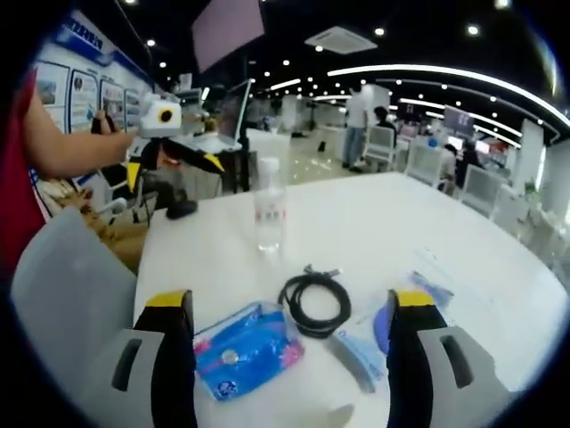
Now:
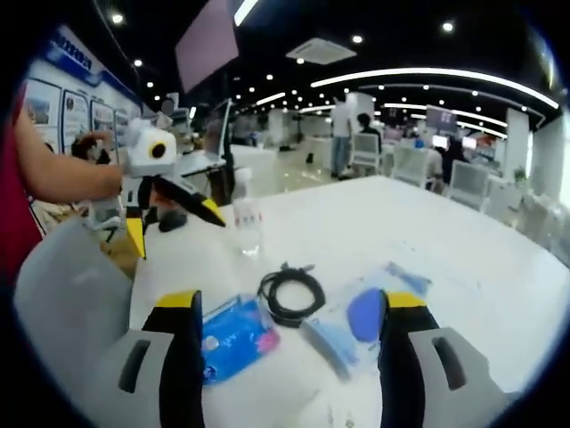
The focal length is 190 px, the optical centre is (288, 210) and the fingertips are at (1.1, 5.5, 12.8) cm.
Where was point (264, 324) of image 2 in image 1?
[288, 335]
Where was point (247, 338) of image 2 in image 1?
[269, 350]
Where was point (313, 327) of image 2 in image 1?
[341, 340]
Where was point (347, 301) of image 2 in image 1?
[374, 313]
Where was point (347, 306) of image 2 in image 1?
[374, 318]
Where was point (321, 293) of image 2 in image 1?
[347, 303]
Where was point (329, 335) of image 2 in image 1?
[356, 349]
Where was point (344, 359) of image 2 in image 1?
[370, 375]
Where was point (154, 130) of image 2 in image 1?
[163, 101]
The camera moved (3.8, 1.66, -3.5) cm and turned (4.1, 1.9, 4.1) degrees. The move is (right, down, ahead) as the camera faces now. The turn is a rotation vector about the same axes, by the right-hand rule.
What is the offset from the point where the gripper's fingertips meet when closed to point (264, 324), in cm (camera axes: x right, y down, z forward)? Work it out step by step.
Match in image 1: (288, 335)
Lens distortion: too large to triangulate
Depth by eye ≈ 21.4 cm
Right of the camera ≈ -3.3 cm
Down from the camera ≈ 14.8 cm
Offset = (right, down, depth) − fingertips = (-3.3, 14.8, 21.4) − (1.1, 5.5, 12.8) = (-4.4, 9.3, 8.6) cm
Between the fingers? no
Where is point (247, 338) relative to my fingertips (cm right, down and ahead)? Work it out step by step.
Match in image 1: (269, 350)
Lens distortion: too large to triangulate
Depth by eye ≈ 19.5 cm
Right of the camera ≈ -5.3 cm
Down from the camera ≈ 16.1 cm
Offset = (right, down, depth) − fingertips = (-5.3, 16.1, 19.5) − (1.1, 5.5, 12.8) = (-6.4, 10.6, 6.7) cm
Between the fingers? no
